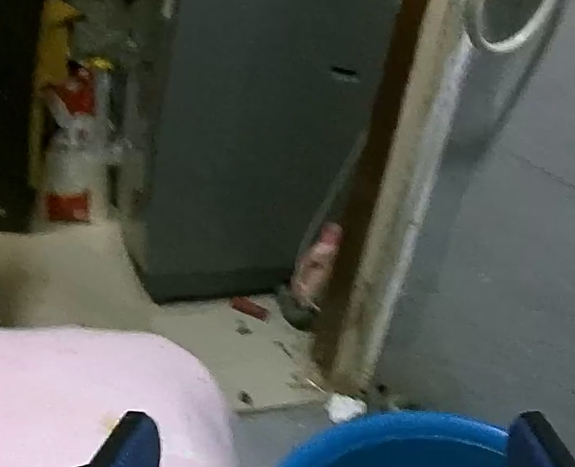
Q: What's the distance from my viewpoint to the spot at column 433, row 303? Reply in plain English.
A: That's 90.9 centimetres.
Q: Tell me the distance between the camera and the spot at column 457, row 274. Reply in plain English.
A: Estimated at 85.6 centimetres.
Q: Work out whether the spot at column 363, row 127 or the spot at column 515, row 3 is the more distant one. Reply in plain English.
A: The spot at column 363, row 127 lies farther out.
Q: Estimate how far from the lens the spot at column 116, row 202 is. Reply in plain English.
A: Somewhere near 155.3 centimetres.
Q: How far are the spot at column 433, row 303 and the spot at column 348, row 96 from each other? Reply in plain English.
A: Best guess: 51.6 centimetres.
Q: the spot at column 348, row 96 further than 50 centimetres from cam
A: yes
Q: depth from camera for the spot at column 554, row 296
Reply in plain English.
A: It's roughly 65.2 centimetres from the lens.
